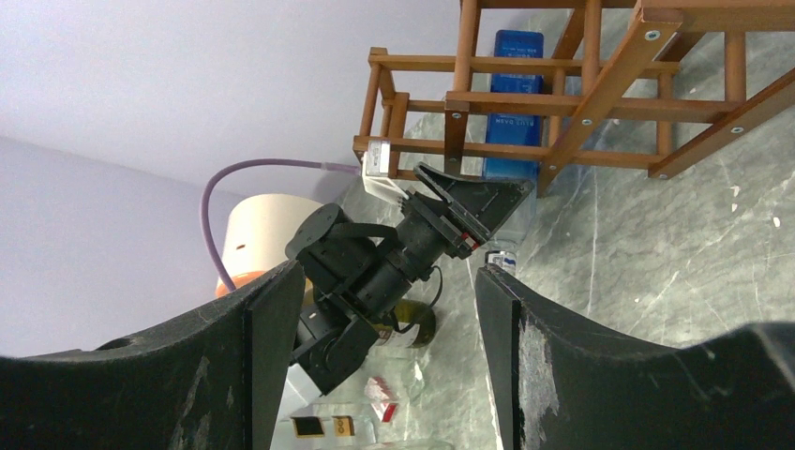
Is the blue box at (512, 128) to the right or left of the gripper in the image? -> right
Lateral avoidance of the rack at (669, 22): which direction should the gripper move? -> left
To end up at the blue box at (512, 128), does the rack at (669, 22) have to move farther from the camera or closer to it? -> farther
